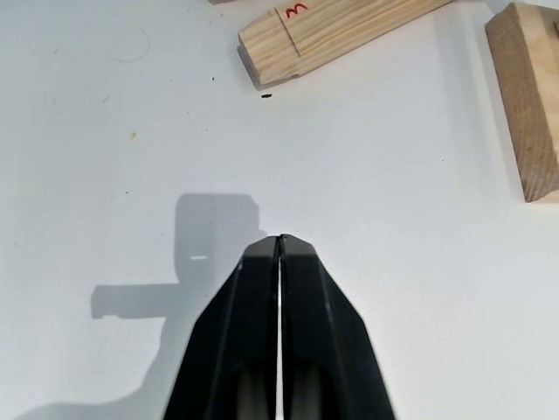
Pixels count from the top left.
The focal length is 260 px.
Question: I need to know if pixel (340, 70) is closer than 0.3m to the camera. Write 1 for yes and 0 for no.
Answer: 1

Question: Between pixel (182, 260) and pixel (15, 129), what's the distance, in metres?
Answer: about 0.115m

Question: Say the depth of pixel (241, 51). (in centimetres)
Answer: about 17.0cm

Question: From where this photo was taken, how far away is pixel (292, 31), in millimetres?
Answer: about 155mm

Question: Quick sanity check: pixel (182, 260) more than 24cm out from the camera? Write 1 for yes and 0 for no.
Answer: 0

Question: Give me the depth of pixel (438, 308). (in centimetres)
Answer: about 15.4cm

